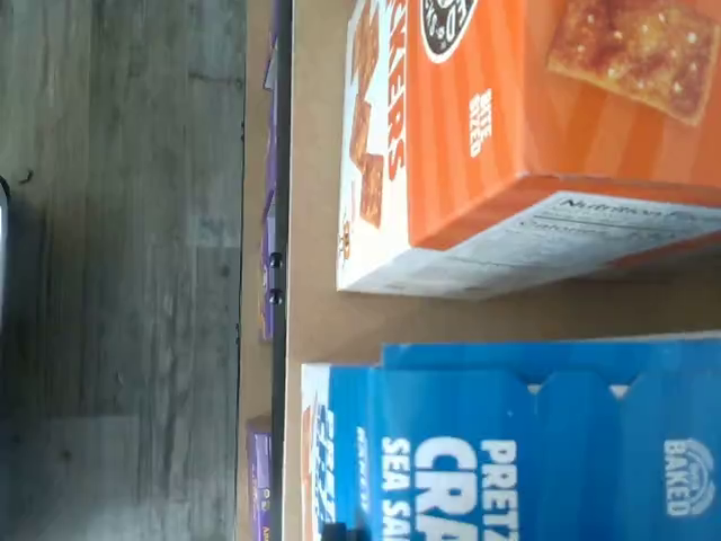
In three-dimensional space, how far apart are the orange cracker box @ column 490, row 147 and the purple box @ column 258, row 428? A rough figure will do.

71 centimetres.

